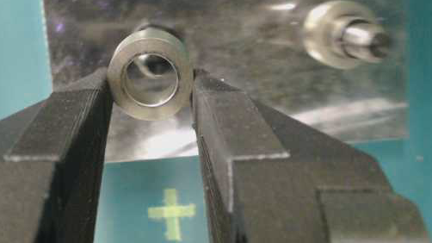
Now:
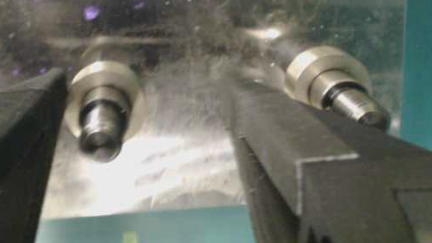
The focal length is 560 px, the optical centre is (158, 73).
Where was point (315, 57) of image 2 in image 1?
[329, 6]
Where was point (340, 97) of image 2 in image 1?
[351, 30]
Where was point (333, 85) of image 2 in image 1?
[344, 25]
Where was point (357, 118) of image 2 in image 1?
[366, 40]
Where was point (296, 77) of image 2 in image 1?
[312, 27]
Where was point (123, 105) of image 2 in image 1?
moved
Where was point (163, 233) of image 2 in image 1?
[201, 188]
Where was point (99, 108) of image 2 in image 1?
moved
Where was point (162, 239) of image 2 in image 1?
[199, 194]
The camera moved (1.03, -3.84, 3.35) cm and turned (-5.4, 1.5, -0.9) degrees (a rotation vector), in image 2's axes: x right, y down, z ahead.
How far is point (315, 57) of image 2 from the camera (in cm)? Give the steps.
Same point in image 1: (329, 6)
Lens distortion: small
Without the rotation = (329, 6) rotated by (5.4, -1.5, 0.9) degrees = (317, -45)
Disparity in y = -45 - 57 = -102 px
Pixels from centre = -45 - 73 = -118 px
Depth = (focal length * move down - pixels from centre * move ahead) / disparity = (560 * (-3.84) - (-118) * 3.35) / (-102) = (-2150.4 - (-395.3)) / (-102) = -1755.1 / (-102) = 17.2 cm
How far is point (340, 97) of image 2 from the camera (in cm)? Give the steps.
Same point in image 1: (351, 30)
Lens distortion: small
Without the rotation = (351, 30) rotated by (5.4, -1.5, 0.9) degrees = (338, -20)
Disparity in y = -20 - 97 = -117 px
Pixels from centre = -20 - 73 = -93 px
Depth = (focal length * move down - pixels from centre * move ahead) / disparity = (560 * (-3.84) - (-93) * 3.35) / (-117) = (-2150.4 - (-311.55)) / (-117) = -1838.85 / (-117) = 15.7 cm
